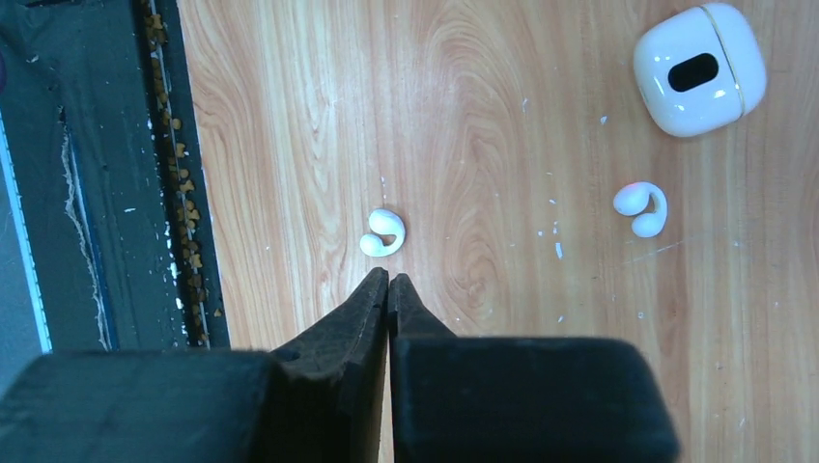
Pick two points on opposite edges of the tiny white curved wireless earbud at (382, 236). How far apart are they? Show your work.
Real size ≈ 2.8 cm
Opposite edges: (375, 257), (392, 212)
Size in the image = √((392 − 375)² + (257 − 212)²) = 48 px
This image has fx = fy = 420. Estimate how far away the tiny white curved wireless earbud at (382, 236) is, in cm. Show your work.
Depth = focal length × real size ÷ size in the image = 420 × 2.8 ÷ 48 = 24.5 cm
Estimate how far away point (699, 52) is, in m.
0.176
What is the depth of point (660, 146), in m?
0.205
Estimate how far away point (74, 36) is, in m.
0.268
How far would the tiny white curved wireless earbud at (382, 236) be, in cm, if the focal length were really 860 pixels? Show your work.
Depth = focal length × real size ÷ size in the image = 860 × 2.8 ÷ 48 = 50.2 cm
